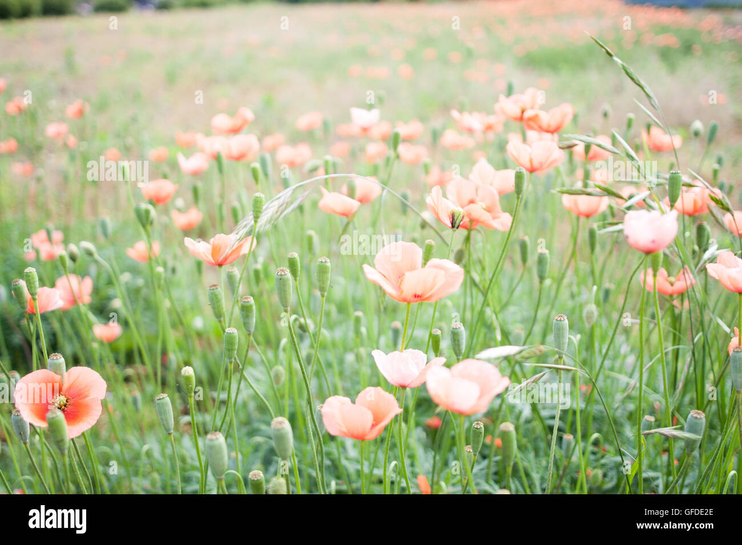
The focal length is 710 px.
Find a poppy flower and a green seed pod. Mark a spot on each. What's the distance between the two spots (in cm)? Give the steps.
Poppy flower: at (61, 397), depth ~ 37.8 cm
Green seed pod: at (58, 430), depth ~ 32.8 cm
Offset in the image plane ~ 2.1 cm
Depth offset = 37.8 - 32.8 = 5.0 cm
Total distance = sqrt(offset in the image plane**2 + depth offset**2) = sqrt(2.1**2 + 5.0**2) = 5.4 cm
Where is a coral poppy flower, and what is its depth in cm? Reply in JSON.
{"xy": [412, 274], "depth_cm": 35.7}
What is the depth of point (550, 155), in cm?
46.6
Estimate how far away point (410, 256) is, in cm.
39.1
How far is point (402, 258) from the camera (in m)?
0.392
